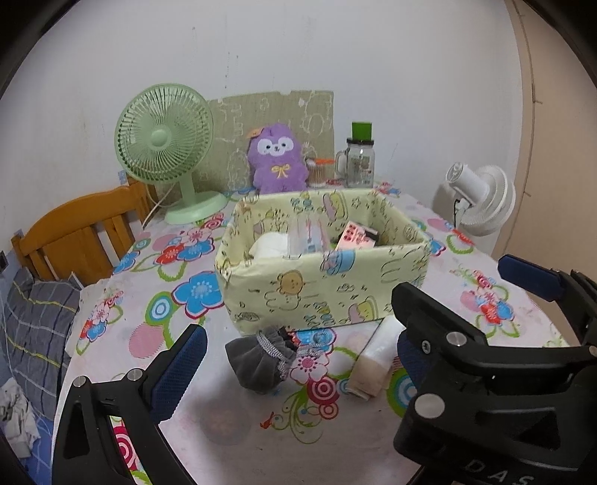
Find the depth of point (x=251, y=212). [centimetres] Looks like 30.0 cm.
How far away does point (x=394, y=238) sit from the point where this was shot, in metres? I'd say 0.247 m.
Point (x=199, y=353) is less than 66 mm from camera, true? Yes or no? No.
